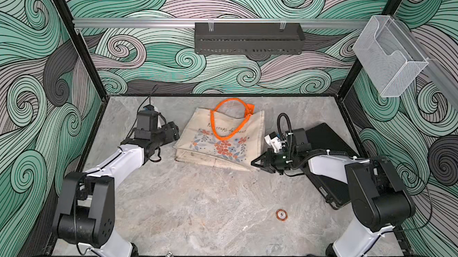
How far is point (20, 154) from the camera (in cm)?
74.6
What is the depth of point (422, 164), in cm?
81.0
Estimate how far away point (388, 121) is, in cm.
96.0
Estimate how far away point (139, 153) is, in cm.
63.7
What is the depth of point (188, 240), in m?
0.814
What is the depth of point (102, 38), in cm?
104.6
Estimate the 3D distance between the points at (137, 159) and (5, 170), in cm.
38.7
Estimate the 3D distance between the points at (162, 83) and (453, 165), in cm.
111.2
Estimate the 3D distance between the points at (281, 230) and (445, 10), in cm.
83.3
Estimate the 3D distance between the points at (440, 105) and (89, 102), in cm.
131.4
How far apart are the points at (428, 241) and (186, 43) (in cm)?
109.4
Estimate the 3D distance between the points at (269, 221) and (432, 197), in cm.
50.4
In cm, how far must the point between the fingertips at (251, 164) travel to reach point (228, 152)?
10.4
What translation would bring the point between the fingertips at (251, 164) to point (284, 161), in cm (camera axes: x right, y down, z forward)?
9.1, -2.9, -10.7
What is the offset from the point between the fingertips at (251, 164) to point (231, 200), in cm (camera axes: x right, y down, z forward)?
-7.8, 12.5, -2.9
